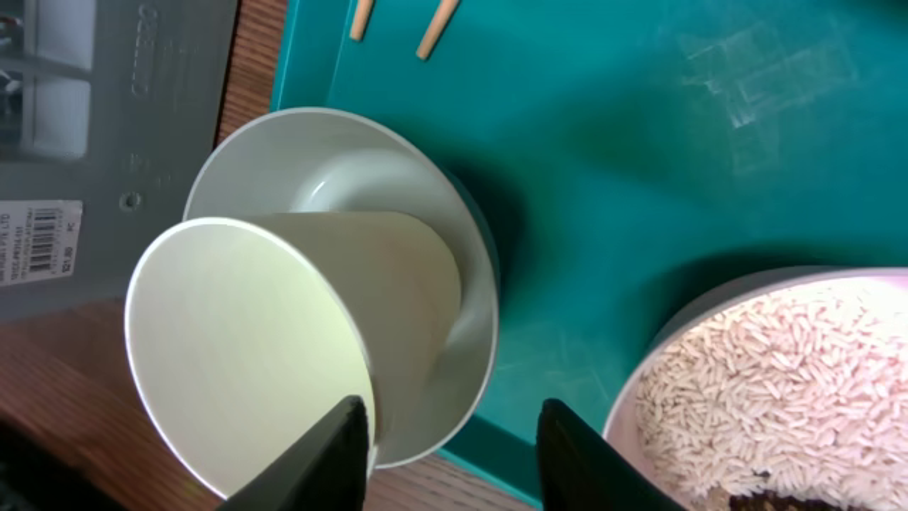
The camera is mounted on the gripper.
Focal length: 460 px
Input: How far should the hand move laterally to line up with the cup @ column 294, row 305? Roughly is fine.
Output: left by 5 cm
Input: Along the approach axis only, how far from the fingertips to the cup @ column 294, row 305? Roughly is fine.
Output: about 5 cm
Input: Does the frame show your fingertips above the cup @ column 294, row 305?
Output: no
